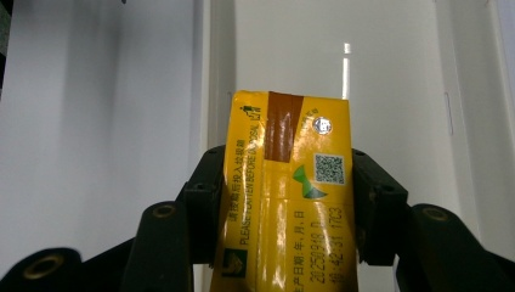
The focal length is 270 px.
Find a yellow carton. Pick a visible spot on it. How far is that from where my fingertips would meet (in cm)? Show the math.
Where the fingertips would meet: pixel (278, 161), depth: about 11.2 cm
Yellow carton: pixel (287, 248), depth: about 7.3 cm
Forward = object depth - fingertip depth = 7.3 - 11.2 = -3.9 cm
Right of the fingertips: about 0.0 cm
Down from the fingertips: about 2.2 cm
Straight-line distance = sqrt(forward^2 + right^2 + down^2) = sqrt((-3.9)^2 + 0.0^2 + 2.2^2) = 4.5 cm
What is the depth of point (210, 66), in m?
0.184
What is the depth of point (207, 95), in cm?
17.7
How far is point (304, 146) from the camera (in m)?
0.083
